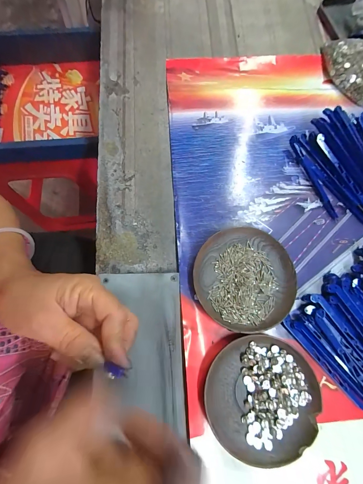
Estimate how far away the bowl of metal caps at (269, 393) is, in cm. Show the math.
Endpoints: (262, 334), (262, 468)
Physical span: about 13.8 cm
Apparent span = 468 - 334 = 134 px
Focal length: about 230 px
Depth = focal length * physical span / apparent span = 230 * 13.8 / 134 = 23.7 cm
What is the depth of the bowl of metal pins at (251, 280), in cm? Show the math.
Endpoints: (246, 226), (246, 334)
Physical span: about 12.6 cm
Apparent span = 334 - 226 = 108 px
Depth = focal length * physical span / apparent span = 230 * 12.6 / 108 = 26.8 cm
